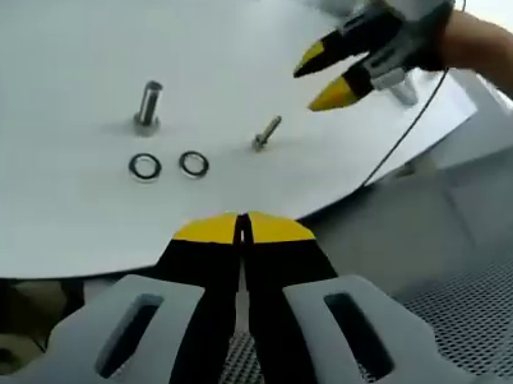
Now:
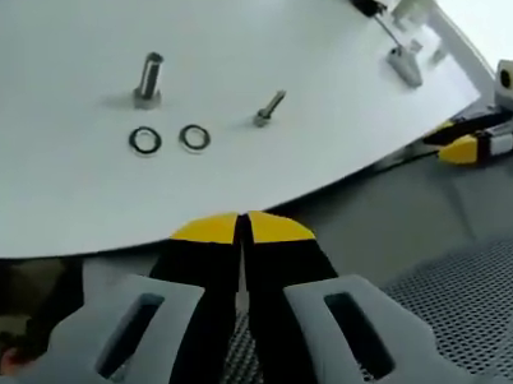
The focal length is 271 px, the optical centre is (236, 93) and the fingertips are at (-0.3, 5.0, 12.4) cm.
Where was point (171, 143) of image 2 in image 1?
[170, 169]
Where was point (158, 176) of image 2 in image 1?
[157, 201]
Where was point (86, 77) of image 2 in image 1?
[85, 102]
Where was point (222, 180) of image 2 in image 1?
[221, 204]
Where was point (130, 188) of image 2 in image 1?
[130, 212]
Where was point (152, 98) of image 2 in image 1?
[151, 125]
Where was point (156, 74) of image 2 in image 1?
[155, 101]
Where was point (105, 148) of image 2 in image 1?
[104, 173]
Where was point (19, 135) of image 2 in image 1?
[20, 159]
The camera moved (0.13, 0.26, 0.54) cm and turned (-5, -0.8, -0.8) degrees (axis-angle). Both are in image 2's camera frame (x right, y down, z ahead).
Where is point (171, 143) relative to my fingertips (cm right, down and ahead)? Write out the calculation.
In image 1: (170, 169)
Lens distortion: small
With the camera's turn undone = (170, 169) rotated by (5, 0.8, 0.8) degrees = (174, 143)
Disparity in x = 174 − 171 = 3 px, too small to triangulate
Depth by eye ≈ 28.7 cm
Right of the camera ≈ -7.1 cm
Down from the camera ≈ 5.5 cm
From the fingertips = (right, down, depth) − fingertips = (-7.1, 5.5, 28.7) − (-0.3, 5.0, 12.4) = (-6.8, 0.5, 16.3) cm
Between the fingers? no
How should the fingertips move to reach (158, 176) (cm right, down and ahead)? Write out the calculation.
In image 1: (157, 201)
Lens distortion: too large to triangulate
Depth by eye ≈ 25.8 cm
Right of the camera ≈ -7.9 cm
Down from the camera ≈ 8.5 cm
From the fingertips = (right, down, depth) − fingertips = (-7.9, 8.5, 25.8) − (-0.3, 5.0, 12.4) = (-7.6, 3.5, 13.4) cm
Between the fingers? no
